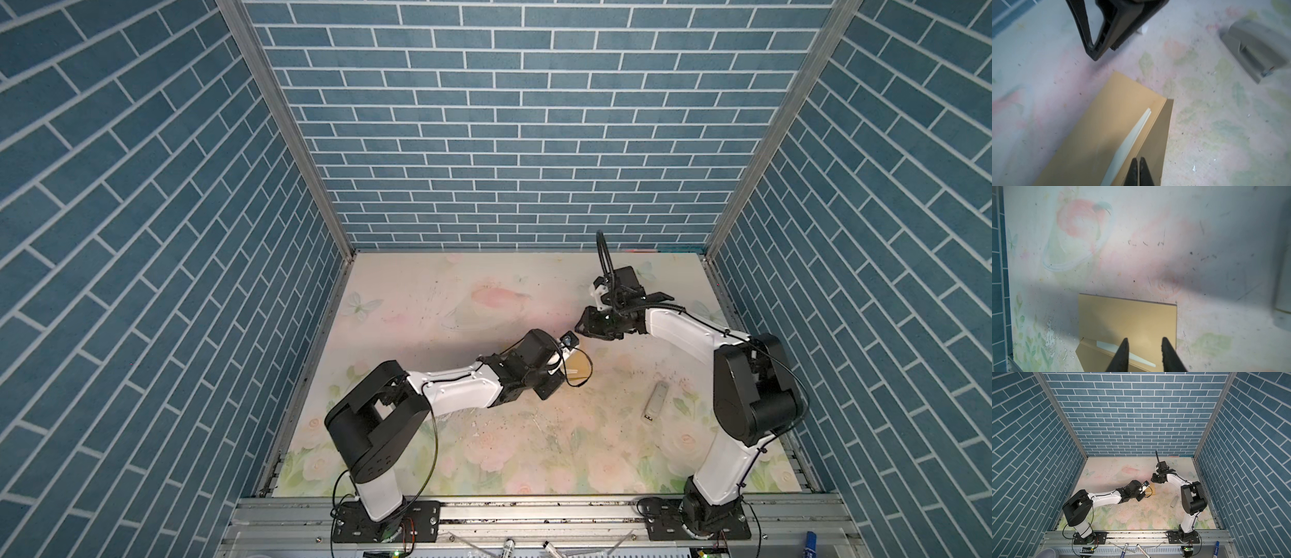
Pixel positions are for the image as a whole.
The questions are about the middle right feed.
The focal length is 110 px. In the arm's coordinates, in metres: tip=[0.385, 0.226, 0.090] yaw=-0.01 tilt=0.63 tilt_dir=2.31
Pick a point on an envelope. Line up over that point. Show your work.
Envelope: at (1128, 314)
Where the gripper would land: (1164, 317)
Gap right in the picture ≈ -0.066 m
Gap up in the picture ≈ -0.004 m
Picture right, in the arm's axes = (cos(yaw), sin(yaw)) = (cos(-0.01), sin(-0.01)) = (1.000, -0.010)
Picture up, in the arm's axes = (-sin(yaw), cos(yaw)) = (0.010, 1.000)
Move = gap right × picture right + gap up × picture up = -0.066 × (1.000, -0.010) + (-0.004) × (0.010, 1.000) = (-0.066, -0.003) m
Target = tip + move = (0.385, 0.226) + (-0.066, -0.003) = (0.319, 0.223) m
Length of the move = √((-0.066)² + (-0.003)²) = 0.066 m
Lined up to begin with (within 0.02 m)? 0.066 ≥ 0.02, so no
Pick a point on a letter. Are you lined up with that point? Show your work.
Letter: at (1108, 345)
Where the gripper would land: (1164, 317)
Gap right in the picture ≈ -0.115 m
Gap up in the picture ≈ -0.068 m
Picture right, in the arm's axes = (cos(yaw), sin(yaw)) = (cos(-0.01), sin(-0.01)) = (1.000, -0.010)
Picture up, in the arm's axes = (-sin(yaw), cos(yaw)) = (0.010, 1.000)
Move = gap right × picture right + gap up × picture up = -0.115 × (1.000, -0.010) + (-0.068) × (0.010, 1.000) = (-0.116, -0.067) m
Target = tip + move = (0.385, 0.226) + (-0.116, -0.067) = (0.269, 0.159) m
Length of the move = √((-0.116)² + (-0.067)²) = 0.134 m
Lined up (within 0.02 m)? 0.134 ≥ 0.02, so no
